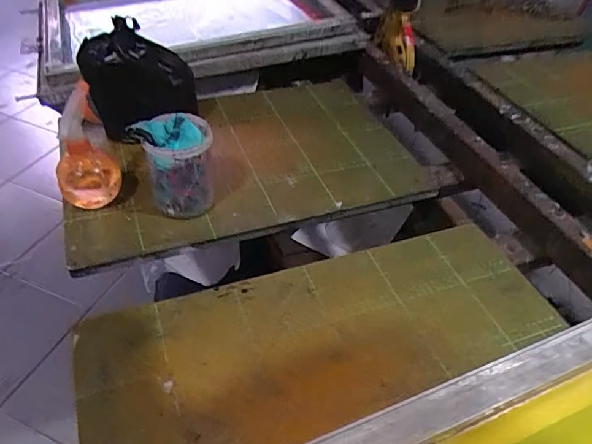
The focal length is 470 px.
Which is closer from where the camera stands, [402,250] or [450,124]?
[402,250]

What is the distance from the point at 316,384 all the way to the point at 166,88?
0.553 m

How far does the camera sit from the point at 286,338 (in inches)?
22.70

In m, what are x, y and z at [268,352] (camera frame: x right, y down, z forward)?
(-0.033, 0.156, 0.564)

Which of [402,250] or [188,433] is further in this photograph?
[402,250]

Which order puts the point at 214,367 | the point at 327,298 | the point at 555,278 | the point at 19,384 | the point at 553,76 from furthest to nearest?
the point at 19,384 → the point at 553,76 → the point at 555,278 → the point at 327,298 → the point at 214,367

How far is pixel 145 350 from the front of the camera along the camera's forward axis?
546 millimetres

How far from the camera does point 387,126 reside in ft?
3.295

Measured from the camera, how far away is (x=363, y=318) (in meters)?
0.601

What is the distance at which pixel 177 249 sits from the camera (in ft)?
2.173

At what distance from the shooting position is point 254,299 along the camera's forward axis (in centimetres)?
61.2

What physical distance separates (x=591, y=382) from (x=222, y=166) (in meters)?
0.592

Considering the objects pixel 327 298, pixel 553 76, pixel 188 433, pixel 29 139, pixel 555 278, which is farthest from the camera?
pixel 29 139

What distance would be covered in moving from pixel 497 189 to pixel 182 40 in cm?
77.8

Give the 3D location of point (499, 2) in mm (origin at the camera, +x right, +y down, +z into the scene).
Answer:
(562, -605, 1299)

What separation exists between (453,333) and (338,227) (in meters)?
0.834

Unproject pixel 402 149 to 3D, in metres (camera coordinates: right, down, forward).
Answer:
(0.231, -0.156, 1.018)

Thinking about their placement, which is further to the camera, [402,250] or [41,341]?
[41,341]

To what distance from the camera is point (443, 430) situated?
43.9cm

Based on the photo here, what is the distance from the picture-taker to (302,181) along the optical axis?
78.4 cm

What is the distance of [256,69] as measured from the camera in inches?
39.32

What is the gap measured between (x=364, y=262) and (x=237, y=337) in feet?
0.674

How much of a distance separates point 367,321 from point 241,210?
26.1 cm
